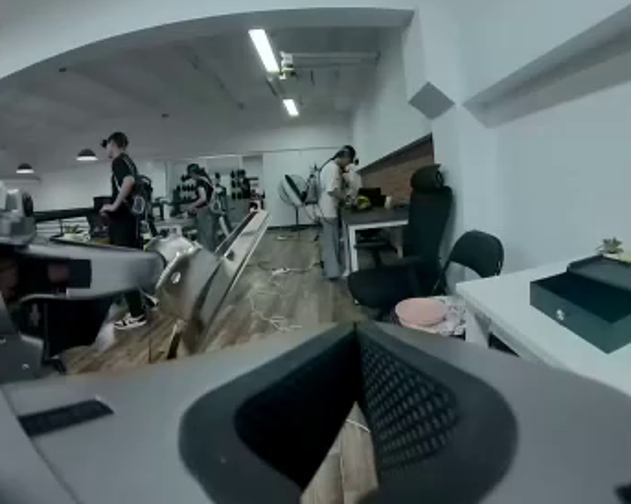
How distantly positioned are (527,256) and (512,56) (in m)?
0.926

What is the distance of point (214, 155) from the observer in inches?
190.35

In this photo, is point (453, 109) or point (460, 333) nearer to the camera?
point (460, 333)

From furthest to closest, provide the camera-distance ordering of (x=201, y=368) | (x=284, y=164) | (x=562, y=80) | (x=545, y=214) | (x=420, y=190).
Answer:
(x=284, y=164), (x=420, y=190), (x=545, y=214), (x=562, y=80), (x=201, y=368)

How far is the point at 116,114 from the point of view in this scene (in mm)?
4680

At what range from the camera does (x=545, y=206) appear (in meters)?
0.939

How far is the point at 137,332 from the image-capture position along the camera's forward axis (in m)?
2.271

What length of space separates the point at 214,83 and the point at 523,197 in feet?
16.164

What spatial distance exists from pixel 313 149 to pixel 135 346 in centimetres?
399.3

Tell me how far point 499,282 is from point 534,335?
286mm

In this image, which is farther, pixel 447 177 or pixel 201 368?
pixel 447 177

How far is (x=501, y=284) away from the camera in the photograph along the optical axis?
26.01 inches

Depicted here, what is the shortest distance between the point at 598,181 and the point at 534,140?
37.9 centimetres

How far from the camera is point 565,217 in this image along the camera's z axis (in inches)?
32.70

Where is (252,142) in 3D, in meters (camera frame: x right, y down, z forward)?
(-1.179, -1.930, 4.782)

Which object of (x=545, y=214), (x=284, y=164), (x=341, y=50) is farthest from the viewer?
(x=284, y=164)

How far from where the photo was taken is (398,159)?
3.019 metres

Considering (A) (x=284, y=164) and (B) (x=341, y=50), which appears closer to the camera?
(B) (x=341, y=50)

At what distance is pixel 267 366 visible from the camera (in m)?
0.086

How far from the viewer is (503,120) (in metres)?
1.090

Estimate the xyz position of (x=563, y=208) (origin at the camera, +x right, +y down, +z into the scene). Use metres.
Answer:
(0.967, -0.125, 0.829)

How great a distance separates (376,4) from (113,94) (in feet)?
16.951

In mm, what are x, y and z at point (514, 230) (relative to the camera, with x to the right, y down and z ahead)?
(994, -69, 1193)
